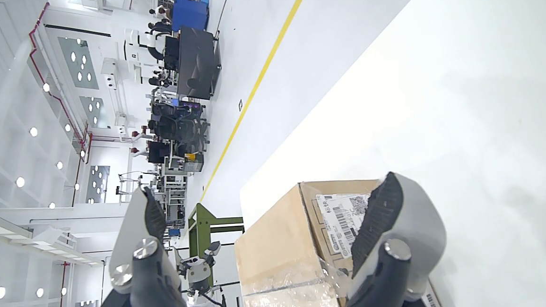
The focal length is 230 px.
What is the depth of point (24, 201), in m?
4.489
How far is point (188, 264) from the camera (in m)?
0.668
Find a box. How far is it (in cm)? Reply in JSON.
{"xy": [276, 266], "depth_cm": 35.0}
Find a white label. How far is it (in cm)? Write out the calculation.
Pixel: (343, 212)
Edge pixels: (342, 194), (344, 257)
Apparent span = √((344 − 342)² + (257 − 194)²) = 63 px
Physical span ≈ 8.8 cm
Depth = focal length × physical span ÷ apparent span = 230 × 8.8 ÷ 63 = 32.1 cm
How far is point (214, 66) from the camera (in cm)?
384.3
